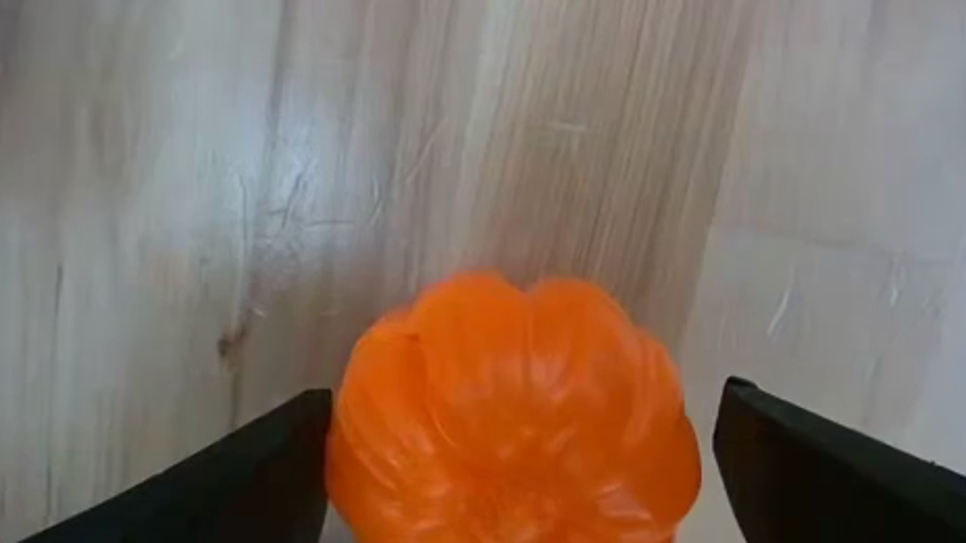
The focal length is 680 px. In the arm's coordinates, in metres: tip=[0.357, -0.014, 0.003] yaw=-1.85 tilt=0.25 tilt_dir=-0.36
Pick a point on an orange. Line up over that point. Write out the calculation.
Orange: pixel (511, 446)
Spot straight below the gripper: (521, 415)
Gap right in the image ≈ -0.004 m
Gap up in the image ≈ 0.004 m
Image right, in the arm's axes = (cos(yaw), sin(yaw)) = (cos(-1.85), sin(-1.85)) = (-0.276, -0.961)
Image up, in the arm's axes = (-sin(yaw), cos(yaw)) = (0.961, -0.276)
Move = gap right × image right + gap up × image up = -0.004 × (-0.276, -0.961) + 0.004 × (0.961, -0.276) = (0.005, 0.003) m
Goal = tip + move = (0.357, -0.014) + (0.005, 0.003) = (0.362, -0.011) m
Length of the move = √(0.005² + 0.003²) = 0.006 m
Lined up to begin with (within 0.02 m)? 0.006 < 0.02, so yes
